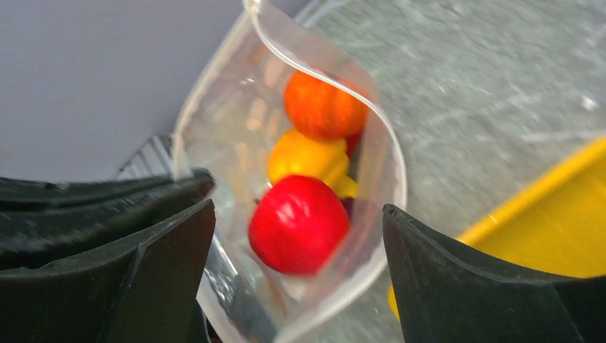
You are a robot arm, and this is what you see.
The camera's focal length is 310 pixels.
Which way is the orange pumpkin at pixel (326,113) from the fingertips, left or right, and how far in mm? right: 20 millimeters
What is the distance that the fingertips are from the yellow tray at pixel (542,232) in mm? 294 millimeters
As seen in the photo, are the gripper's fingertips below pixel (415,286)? no
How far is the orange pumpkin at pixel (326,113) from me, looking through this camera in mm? 254 millimeters
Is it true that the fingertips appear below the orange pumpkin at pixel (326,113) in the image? yes
